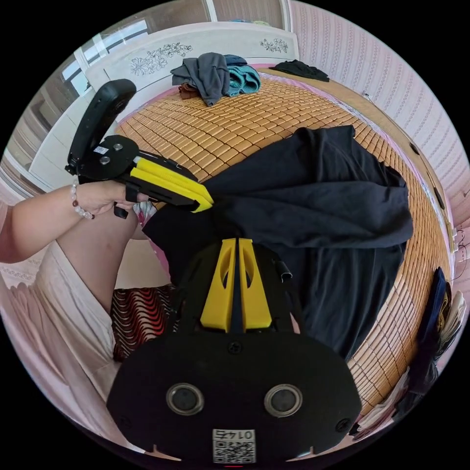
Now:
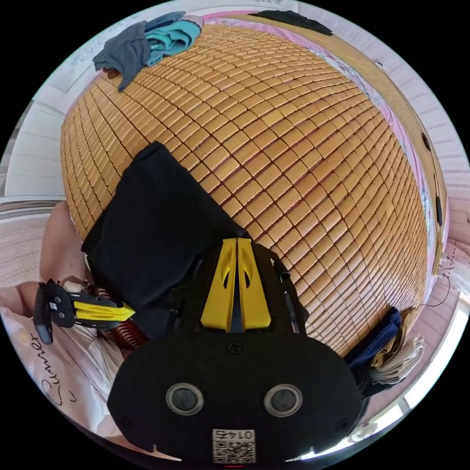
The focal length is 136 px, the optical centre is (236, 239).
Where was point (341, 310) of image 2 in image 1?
[412, 266]
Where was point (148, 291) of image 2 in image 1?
[278, 247]
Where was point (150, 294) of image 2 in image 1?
[280, 252]
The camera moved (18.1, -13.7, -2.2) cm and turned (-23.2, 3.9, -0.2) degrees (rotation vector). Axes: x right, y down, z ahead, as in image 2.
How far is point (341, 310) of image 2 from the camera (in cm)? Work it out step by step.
Same point in image 1: (412, 266)
Lens distortion: too large to triangulate
Estimated depth ≈ 19.3 cm
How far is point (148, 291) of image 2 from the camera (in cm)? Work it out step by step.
Same point in image 1: (278, 247)
Lens distortion: too large to triangulate
Estimated depth ≈ 18.1 cm
